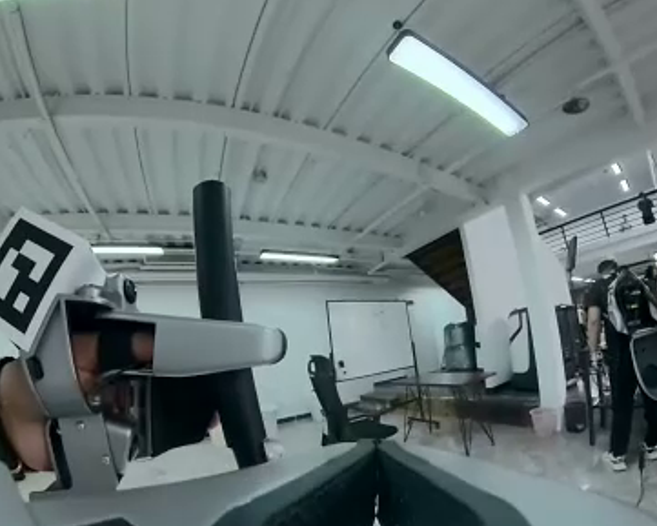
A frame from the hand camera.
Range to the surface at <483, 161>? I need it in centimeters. Close to 259.2 centimeters.
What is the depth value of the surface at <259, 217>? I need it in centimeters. Approximately 352.5 centimeters.
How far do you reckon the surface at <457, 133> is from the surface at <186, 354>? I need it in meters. Around 2.732 meters, point to point.
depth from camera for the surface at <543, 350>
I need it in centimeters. 217.9 centimeters from the camera.
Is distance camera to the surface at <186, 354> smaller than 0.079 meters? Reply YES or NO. NO.
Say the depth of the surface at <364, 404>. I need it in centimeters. Looks like 436.3 centimeters.
